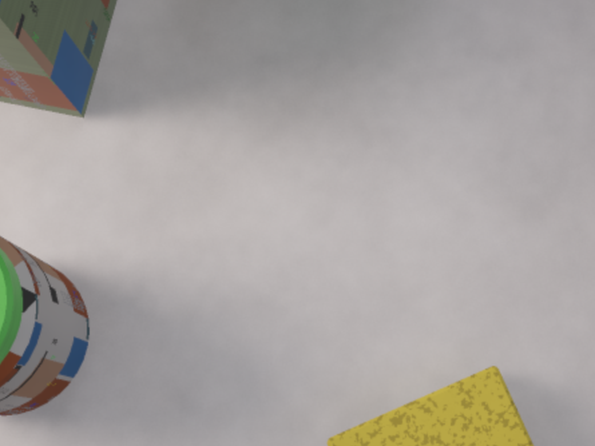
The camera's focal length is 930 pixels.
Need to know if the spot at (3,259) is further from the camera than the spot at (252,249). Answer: No.
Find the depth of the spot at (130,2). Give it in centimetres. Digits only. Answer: 54.2
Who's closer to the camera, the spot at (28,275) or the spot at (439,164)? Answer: spot at (28,275)
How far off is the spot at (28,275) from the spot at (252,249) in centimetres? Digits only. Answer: 12.6
